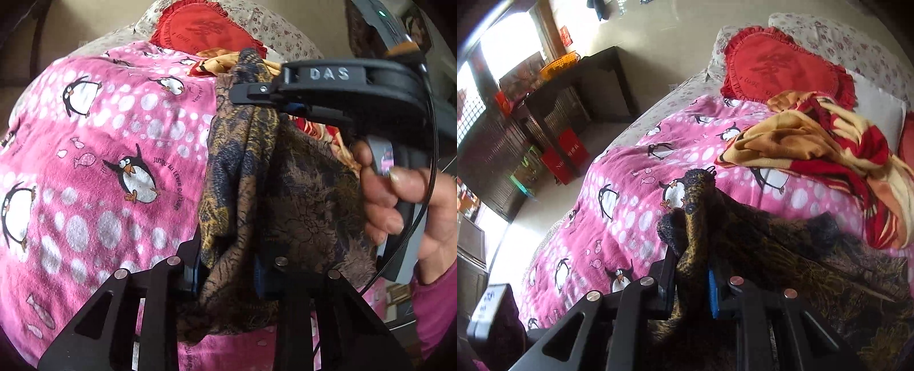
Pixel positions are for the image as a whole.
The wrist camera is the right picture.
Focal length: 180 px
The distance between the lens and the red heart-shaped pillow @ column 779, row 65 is 0.34 m.
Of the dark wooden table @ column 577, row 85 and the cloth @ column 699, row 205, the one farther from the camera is the dark wooden table.
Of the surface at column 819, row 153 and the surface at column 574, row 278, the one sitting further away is the surface at column 574, row 278.
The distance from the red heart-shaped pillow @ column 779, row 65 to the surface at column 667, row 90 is 1.05 m.
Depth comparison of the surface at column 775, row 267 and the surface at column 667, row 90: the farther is the surface at column 667, row 90.
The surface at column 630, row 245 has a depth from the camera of 0.20 m.
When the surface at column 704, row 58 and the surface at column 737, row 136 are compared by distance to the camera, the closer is the surface at column 737, row 136.
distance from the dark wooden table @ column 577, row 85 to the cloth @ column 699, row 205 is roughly 2.25 m
